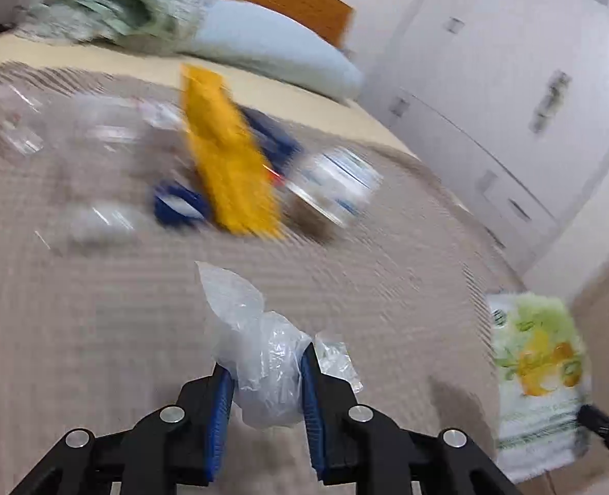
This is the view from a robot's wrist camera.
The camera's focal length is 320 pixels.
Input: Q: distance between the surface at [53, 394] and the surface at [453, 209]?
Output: 998 mm
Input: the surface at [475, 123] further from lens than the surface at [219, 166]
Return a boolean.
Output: true
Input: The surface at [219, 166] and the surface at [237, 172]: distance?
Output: 21 mm
